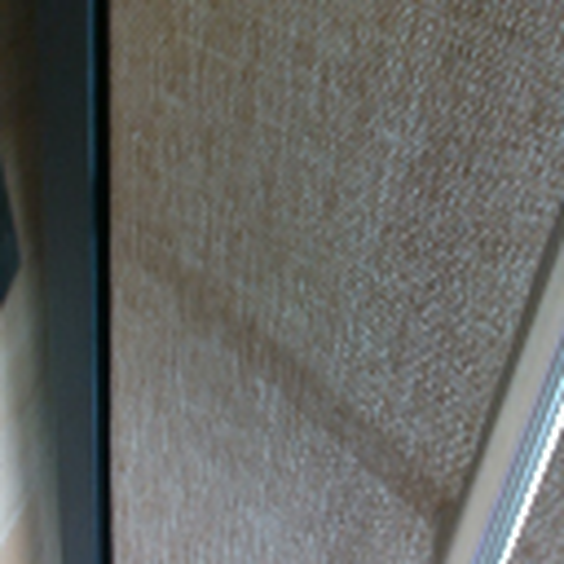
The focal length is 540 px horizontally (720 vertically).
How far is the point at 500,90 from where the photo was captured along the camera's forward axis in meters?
0.10

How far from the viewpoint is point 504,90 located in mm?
104

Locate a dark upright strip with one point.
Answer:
(72, 288)

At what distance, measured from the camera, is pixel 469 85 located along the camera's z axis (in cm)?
10.6

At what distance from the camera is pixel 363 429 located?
0.14 metres
